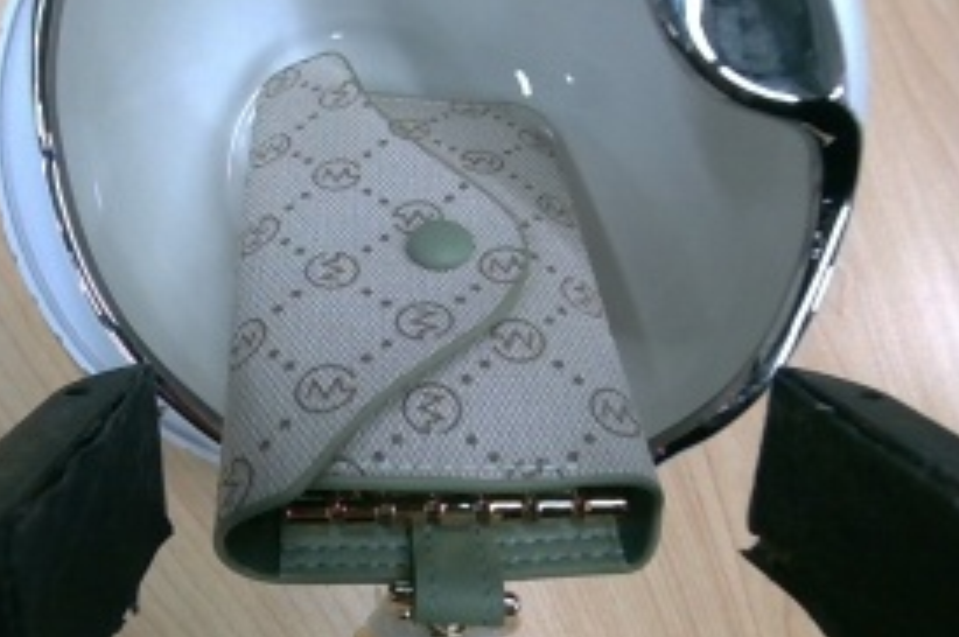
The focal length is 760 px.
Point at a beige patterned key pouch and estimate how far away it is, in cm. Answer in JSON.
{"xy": [439, 467], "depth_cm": 10.3}
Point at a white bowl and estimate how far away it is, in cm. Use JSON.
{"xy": [687, 71], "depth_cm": 9.7}
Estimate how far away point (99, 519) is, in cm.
7.9
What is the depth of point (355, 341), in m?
0.112
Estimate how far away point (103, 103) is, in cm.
13.0
